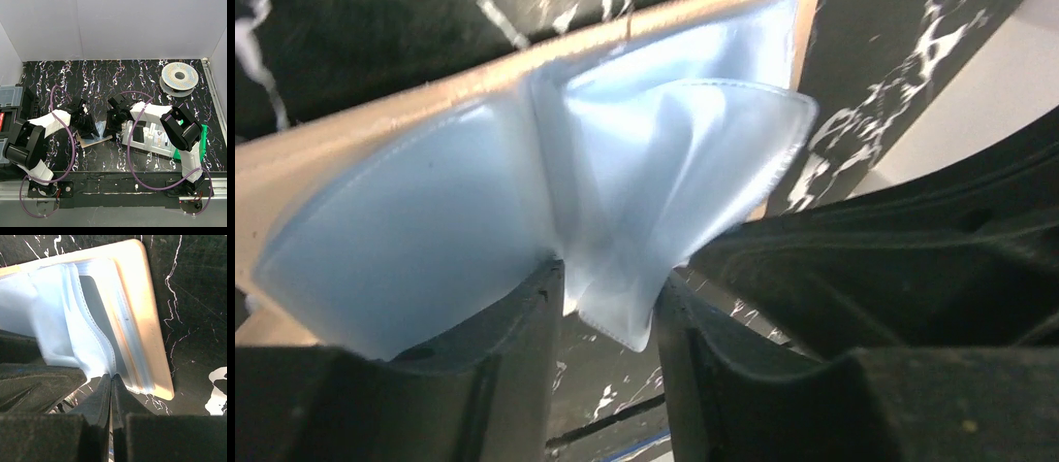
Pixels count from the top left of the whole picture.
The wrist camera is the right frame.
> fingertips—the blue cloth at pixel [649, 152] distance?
1.8 inches
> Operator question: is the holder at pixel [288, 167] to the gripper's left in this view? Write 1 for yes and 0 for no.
1
